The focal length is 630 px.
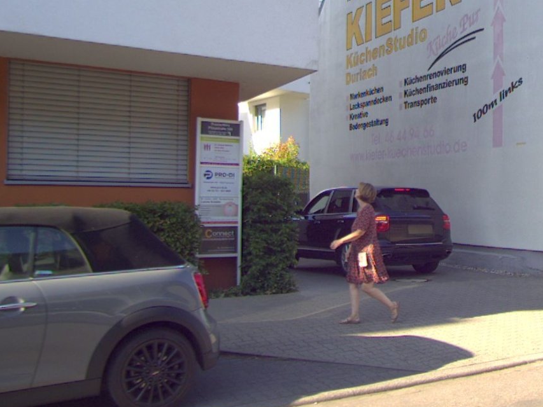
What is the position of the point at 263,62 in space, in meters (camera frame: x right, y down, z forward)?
(-0.10, -1.96, 9.21)

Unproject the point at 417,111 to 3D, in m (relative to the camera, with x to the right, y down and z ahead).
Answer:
(3.55, -2.16, 14.95)

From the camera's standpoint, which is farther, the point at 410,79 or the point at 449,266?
the point at 410,79

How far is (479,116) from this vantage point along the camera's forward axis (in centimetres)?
1277

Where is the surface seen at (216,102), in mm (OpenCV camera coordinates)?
(-804, -1474, 9792)

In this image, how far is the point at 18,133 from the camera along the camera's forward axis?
9.04 m

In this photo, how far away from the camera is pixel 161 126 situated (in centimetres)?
967

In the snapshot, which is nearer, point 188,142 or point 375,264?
point 375,264

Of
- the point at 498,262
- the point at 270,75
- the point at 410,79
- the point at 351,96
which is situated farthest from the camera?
the point at 351,96

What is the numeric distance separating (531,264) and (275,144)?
18.5 metres

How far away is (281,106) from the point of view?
30868 millimetres

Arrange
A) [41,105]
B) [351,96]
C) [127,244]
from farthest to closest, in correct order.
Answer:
[351,96]
[41,105]
[127,244]

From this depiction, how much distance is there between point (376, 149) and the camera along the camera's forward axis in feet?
55.3

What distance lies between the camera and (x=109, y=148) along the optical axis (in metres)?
9.39

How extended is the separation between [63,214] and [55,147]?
472 cm

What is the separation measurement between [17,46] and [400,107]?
30.7 ft

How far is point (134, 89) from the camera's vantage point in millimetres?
9520

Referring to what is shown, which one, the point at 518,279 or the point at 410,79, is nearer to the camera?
the point at 518,279

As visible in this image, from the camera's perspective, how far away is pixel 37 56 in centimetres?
910

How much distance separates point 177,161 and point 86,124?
1.32 m

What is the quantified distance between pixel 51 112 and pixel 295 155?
776 inches

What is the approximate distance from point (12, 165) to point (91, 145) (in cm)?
100

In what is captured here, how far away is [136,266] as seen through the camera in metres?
4.75
